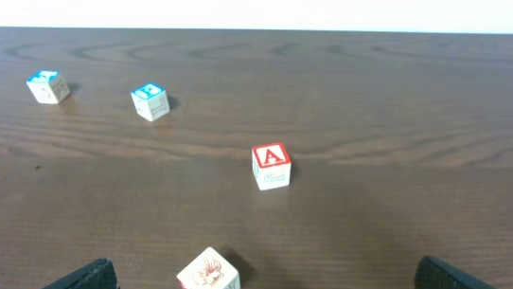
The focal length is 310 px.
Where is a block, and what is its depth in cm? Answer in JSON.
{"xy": [208, 279], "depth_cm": 20.3}
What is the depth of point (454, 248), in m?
0.251
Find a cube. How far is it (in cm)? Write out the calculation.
Pixel: (46, 83)
Edge pixels: (39, 71), (58, 103)
Size in the image = sqrt((58 - 39)^2 + (103 - 71)^2) = 37 px
Actual size ≈ 4.4 cm
Depth = focal length * actual size / size in the image = 310 * 4.4 / 37 = 36.9 cm
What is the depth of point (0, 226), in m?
0.266
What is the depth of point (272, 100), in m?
0.399
